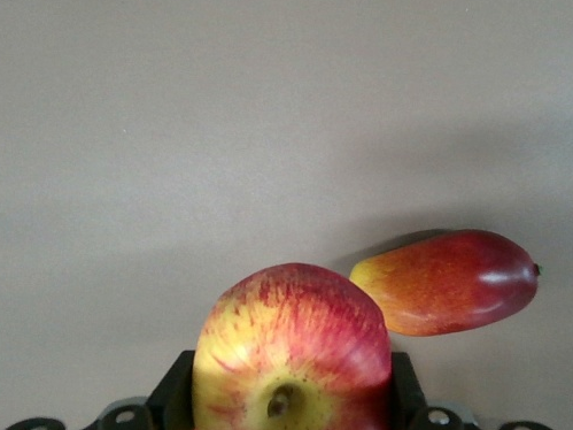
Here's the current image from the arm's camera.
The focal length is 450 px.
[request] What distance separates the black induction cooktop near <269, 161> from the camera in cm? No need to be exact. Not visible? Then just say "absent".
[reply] absent
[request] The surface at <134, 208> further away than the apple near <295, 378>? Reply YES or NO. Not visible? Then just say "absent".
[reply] YES
